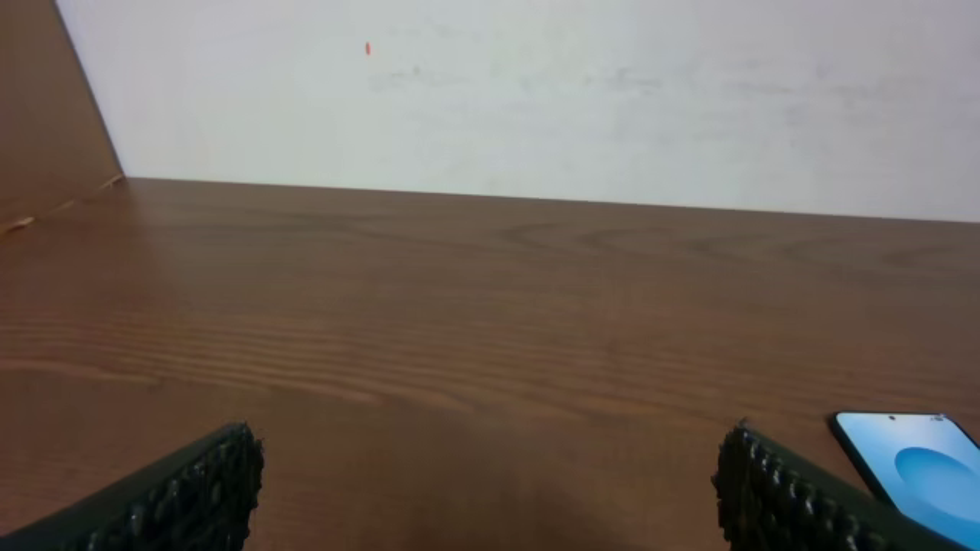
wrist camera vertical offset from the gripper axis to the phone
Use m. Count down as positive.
+0.149
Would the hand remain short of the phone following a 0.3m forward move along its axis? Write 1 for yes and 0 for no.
0
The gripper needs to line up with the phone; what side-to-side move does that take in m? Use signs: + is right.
+0.247
